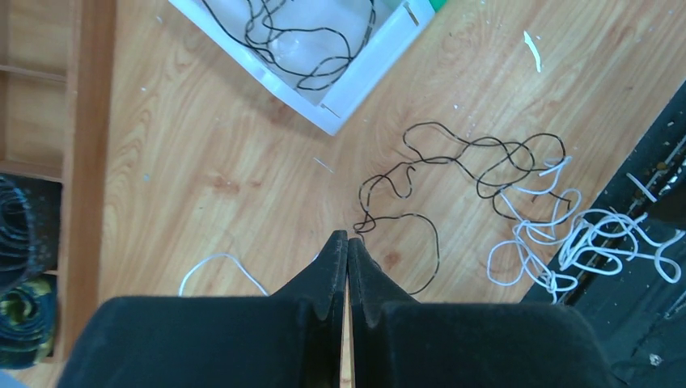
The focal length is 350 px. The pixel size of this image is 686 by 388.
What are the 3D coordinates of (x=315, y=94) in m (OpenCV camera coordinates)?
(-0.026, -0.079, 0.269)

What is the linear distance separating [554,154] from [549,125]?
24mm

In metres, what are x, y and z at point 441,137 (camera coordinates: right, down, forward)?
(0.078, -0.051, 0.297)

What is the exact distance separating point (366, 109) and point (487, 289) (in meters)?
0.191

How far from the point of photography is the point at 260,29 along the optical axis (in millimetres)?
298

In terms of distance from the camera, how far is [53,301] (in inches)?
12.09

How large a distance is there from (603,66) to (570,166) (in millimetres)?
81

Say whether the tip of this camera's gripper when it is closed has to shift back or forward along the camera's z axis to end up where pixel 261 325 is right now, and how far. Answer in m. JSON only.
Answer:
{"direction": "back", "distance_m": 0.116}

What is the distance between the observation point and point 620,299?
29.4 cm

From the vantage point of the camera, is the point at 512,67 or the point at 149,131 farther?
the point at 149,131

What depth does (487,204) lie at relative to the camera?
0.980 ft

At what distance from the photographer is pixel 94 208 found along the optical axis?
331 millimetres

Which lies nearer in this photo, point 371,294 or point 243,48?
point 371,294

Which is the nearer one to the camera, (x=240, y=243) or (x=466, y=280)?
(x=466, y=280)

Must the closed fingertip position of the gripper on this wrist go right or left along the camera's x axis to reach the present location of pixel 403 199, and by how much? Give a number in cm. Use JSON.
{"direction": "right", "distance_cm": 4.8}

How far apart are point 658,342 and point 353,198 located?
0.284 metres

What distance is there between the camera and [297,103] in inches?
9.67

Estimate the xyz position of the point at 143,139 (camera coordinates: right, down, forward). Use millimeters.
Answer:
(-196, -56, 331)

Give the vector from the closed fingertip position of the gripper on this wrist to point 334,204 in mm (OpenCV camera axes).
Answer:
(-13, -13, 166)

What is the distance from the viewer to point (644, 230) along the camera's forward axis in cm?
28.6

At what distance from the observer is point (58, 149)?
12.94 inches

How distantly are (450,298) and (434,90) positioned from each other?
0.184 meters

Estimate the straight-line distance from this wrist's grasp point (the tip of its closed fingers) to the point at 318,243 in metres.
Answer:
0.177

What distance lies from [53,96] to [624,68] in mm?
495

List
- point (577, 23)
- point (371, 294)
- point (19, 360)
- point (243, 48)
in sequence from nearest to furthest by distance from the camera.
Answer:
point (371, 294)
point (243, 48)
point (577, 23)
point (19, 360)

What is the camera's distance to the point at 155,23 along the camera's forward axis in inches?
12.39

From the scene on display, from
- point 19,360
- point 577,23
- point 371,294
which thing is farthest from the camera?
point 19,360
